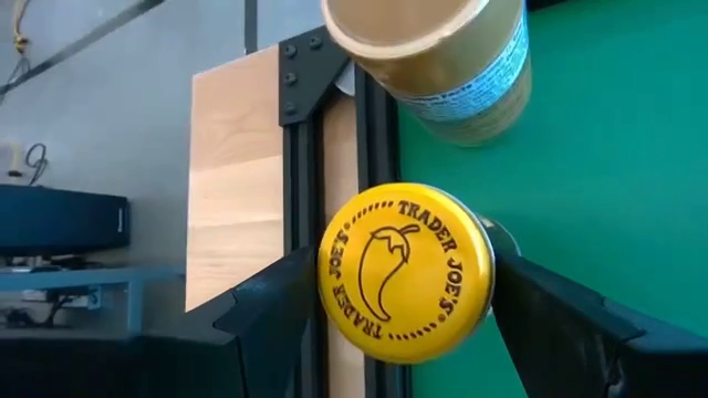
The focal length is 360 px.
Shift needed to aim at the white-and-blue label at (474,93), excluding any forward motion?

Right: 33 millimetres, up: 48 millimetres.

Along the approach axis only, how far from the fingertips to the white-and-blue label at (474,93)?

Roughly 41 millimetres.

